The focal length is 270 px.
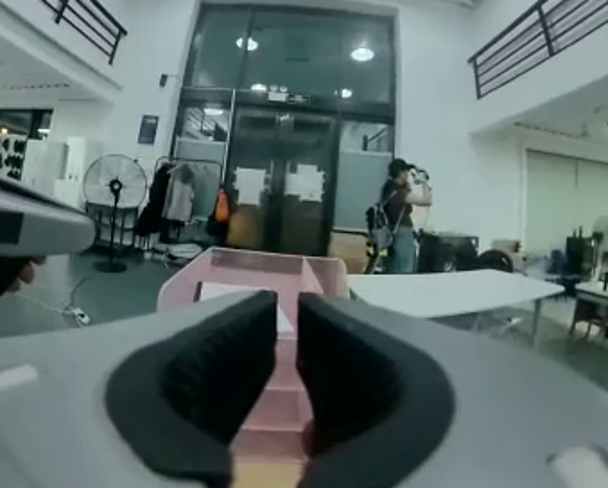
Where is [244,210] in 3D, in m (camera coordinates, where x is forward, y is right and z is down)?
(3.853, -0.859, -0.460)

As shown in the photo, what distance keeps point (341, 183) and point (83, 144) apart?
3907 millimetres

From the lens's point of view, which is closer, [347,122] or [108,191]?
[108,191]

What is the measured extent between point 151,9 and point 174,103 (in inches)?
71.43

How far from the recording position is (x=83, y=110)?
315.4cm

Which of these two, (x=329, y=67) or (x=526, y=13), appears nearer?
(x=526, y=13)

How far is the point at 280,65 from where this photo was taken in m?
3.473

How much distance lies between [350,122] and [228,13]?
2832mm

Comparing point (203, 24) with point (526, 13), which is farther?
point (203, 24)

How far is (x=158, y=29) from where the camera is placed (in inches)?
116.71

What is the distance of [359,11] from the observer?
3.272 meters

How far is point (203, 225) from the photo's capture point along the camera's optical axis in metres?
3.795

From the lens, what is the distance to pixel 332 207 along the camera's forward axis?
3897 millimetres

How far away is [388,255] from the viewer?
240.8 centimetres

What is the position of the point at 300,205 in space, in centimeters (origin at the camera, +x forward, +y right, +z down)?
(387.2, -5.0, -54.8)

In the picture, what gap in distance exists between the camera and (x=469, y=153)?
350.1cm

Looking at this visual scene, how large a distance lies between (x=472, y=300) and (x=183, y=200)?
11.396 ft

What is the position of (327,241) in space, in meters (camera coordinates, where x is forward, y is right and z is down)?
(3.980, 0.338, -0.034)

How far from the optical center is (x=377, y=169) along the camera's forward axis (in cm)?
382.4

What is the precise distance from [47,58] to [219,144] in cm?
258.6

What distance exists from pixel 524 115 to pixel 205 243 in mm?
4631
